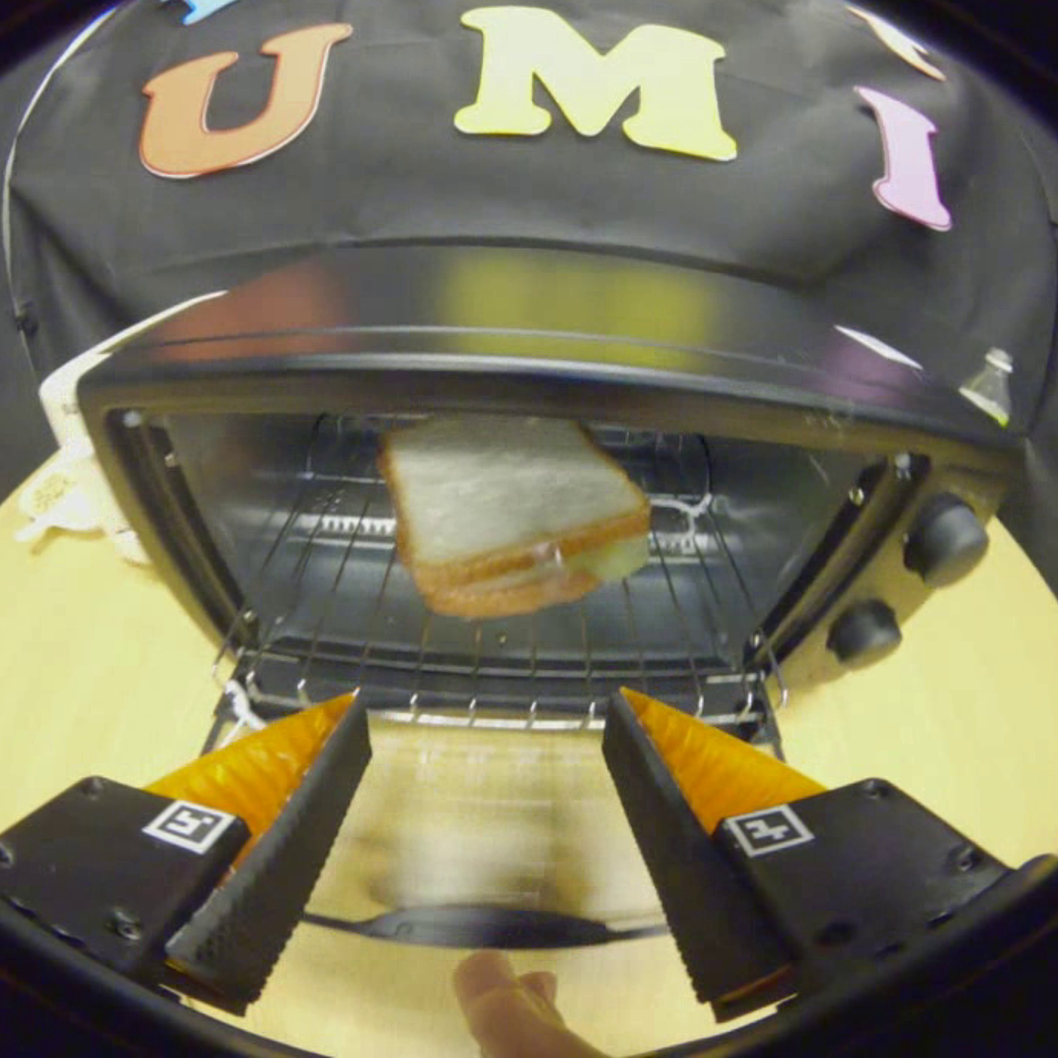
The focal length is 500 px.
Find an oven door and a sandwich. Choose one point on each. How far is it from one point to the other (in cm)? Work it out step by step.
Oven door: at (468, 828), depth ≈ 18.6 cm
Sandwich: at (512, 514), depth ≈ 20.5 cm
Difference across the image ≈ 16.2 cm
Depth difference = 20.5 - 18.6 = 1.9 cm
Total distance = √(difference across the image² + depth difference²) = √(16.2² + 1.9²) = 16.3 cm
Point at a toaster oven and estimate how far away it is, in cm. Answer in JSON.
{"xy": [545, 399], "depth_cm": 11.4}
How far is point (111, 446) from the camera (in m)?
0.129
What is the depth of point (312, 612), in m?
0.246
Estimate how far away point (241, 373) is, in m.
0.112
